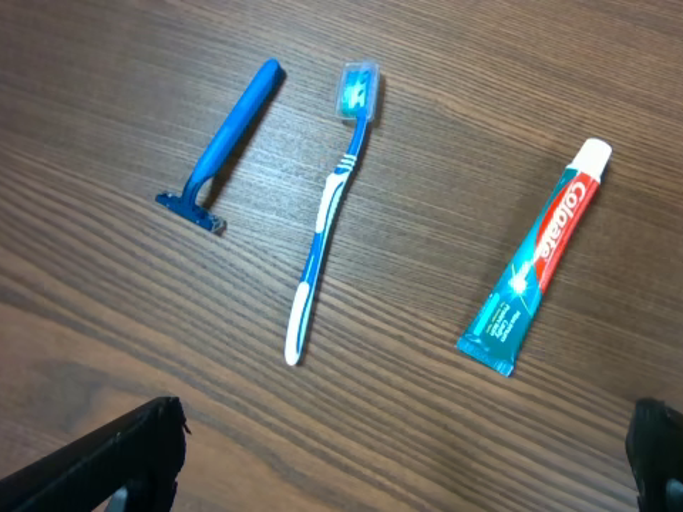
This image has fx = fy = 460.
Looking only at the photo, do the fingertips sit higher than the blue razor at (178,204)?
No
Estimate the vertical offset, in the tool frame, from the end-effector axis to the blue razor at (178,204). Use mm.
21 millimeters down
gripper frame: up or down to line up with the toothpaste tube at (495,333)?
Down
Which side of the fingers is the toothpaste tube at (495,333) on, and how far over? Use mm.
50 millimeters right
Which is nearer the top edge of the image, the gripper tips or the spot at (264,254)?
The spot at (264,254)
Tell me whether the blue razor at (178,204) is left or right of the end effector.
Left
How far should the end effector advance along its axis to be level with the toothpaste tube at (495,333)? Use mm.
147 millimeters
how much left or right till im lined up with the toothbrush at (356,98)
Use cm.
3.1 centimeters left
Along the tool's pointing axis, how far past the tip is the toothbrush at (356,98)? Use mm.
215 millimeters
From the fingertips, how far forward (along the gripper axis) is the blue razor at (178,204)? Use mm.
192 millimeters
